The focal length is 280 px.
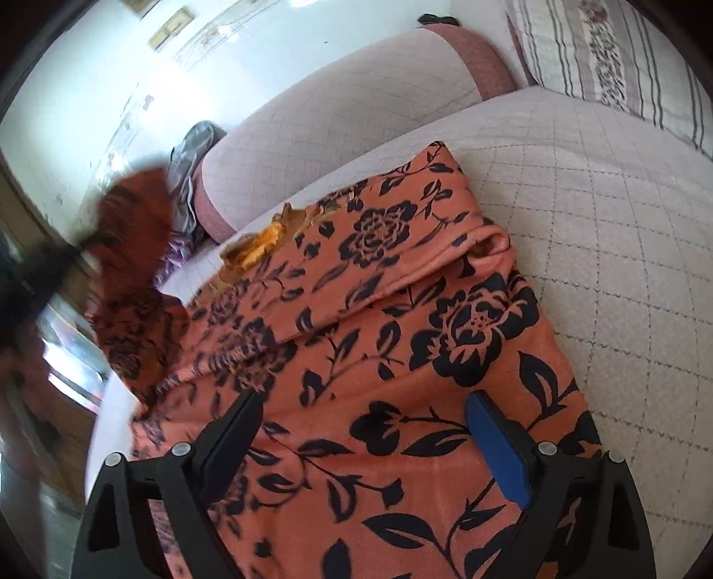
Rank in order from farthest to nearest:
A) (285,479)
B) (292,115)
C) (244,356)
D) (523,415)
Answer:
(292,115) → (244,356) → (285,479) → (523,415)

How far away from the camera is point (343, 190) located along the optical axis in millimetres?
301

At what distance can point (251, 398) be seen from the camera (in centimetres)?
9.9

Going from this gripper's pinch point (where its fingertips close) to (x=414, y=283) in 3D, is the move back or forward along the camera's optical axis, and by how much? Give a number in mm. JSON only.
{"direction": "forward", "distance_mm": 50}

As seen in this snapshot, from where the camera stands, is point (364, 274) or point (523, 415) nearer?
point (523, 415)

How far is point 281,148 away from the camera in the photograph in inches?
17.95

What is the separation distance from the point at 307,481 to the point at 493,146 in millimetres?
359

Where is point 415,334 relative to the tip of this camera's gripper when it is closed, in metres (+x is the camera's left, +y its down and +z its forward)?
(-0.030, -0.023, 0.027)

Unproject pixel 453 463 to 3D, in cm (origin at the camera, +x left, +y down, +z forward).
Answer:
(-4.0, 6.7, 10.3)

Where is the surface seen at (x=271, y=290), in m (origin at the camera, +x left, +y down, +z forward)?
(0.090, -0.021, 0.263)

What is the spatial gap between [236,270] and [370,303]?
0.833 feet

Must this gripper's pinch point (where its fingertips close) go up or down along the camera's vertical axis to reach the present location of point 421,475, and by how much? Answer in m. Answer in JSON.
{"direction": "down", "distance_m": 0.038}

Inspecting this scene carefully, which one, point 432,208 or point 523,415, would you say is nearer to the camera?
point 523,415

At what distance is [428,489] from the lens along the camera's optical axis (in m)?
0.101

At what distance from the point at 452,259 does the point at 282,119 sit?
0.490 meters

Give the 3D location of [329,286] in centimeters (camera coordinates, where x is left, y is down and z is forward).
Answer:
(2.6, -2.0, 21.7)

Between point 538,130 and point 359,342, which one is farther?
point 538,130

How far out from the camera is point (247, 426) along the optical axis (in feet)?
0.301

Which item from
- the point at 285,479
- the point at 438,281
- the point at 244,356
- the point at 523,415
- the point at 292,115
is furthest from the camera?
the point at 292,115

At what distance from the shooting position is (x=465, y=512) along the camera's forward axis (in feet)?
0.280

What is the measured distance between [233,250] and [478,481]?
15.68 inches

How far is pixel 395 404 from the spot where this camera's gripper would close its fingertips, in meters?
0.018

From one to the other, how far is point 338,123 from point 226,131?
1.540 feet

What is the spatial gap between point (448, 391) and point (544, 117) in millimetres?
383

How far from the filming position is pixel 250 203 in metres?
0.529

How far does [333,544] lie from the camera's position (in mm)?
101

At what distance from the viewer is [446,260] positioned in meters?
0.159
